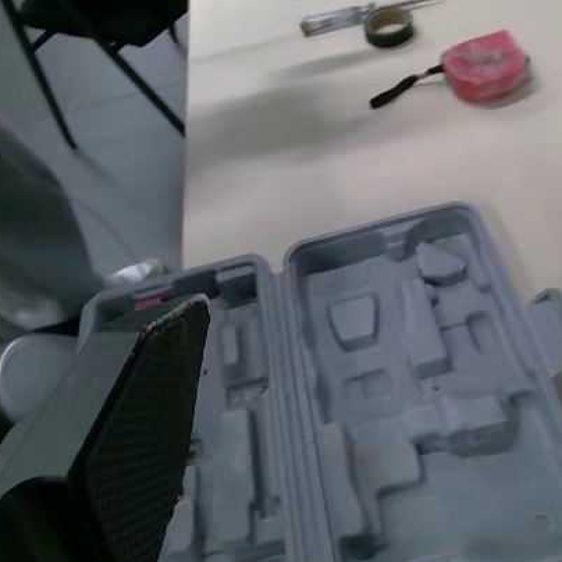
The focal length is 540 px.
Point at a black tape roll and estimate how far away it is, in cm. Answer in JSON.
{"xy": [388, 25], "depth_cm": 48.7}
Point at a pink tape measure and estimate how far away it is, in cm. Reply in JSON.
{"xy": [487, 67], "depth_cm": 39.9}
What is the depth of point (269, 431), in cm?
27.4
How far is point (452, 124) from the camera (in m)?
0.398
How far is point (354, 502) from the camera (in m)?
0.247
